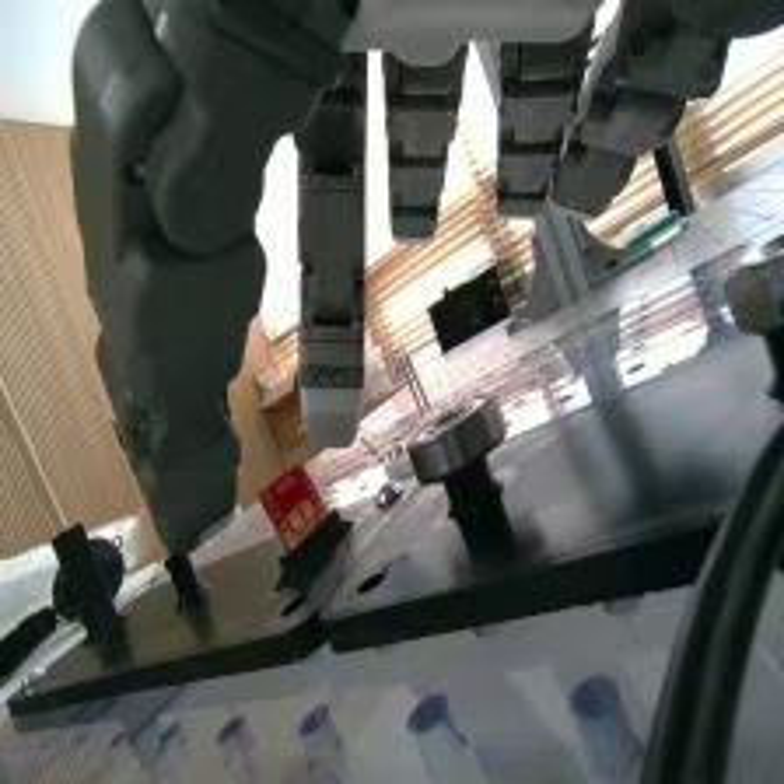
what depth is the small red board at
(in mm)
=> 150 mm
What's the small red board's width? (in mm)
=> 15 mm
